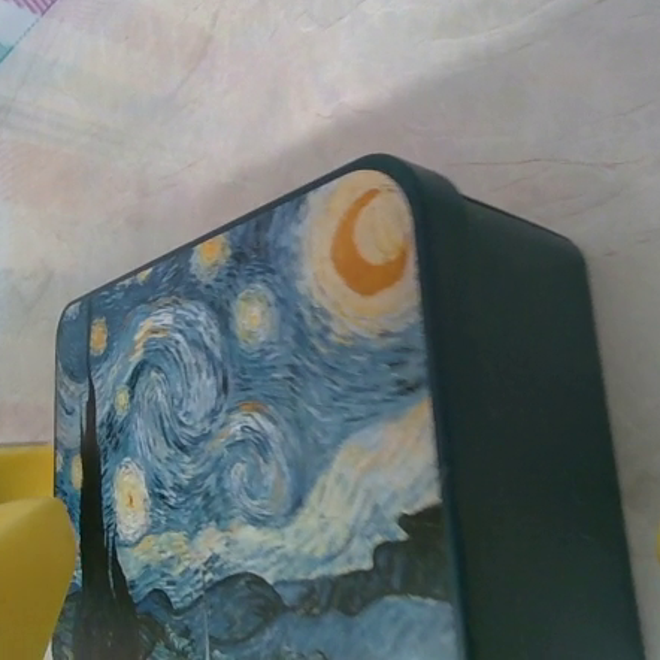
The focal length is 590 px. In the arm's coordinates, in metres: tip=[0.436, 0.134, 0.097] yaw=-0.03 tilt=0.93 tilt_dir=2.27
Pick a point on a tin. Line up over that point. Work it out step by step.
Tin: pixel (332, 436)
Spot straight below the gripper: (403, 516)
Gap right in the picture ≈ -0.016 m
Gap up in the picture ≈ 0.014 m
Picture right, in the arm's axes = (cos(yaw), sin(yaw)) = (cos(-0.03), sin(-0.03)) = (1.000, -0.030)
Picture up, in the arm's axes = (-sin(yaw), cos(yaw)) = (0.030, 1.000)
Move = gap right × picture right + gap up × picture up = -0.016 × (1.000, -0.030) + 0.014 × (0.030, 1.000) = (-0.016, 0.014) m
Goal = tip + move = (0.436, 0.134) + (-0.016, 0.014) = (0.420, 0.148) m
Distance to move = √((-0.016)² + 0.014²) = 0.021 m
Already lined up (within 0.02 m)? 0.021 ≥ 0.02, so no
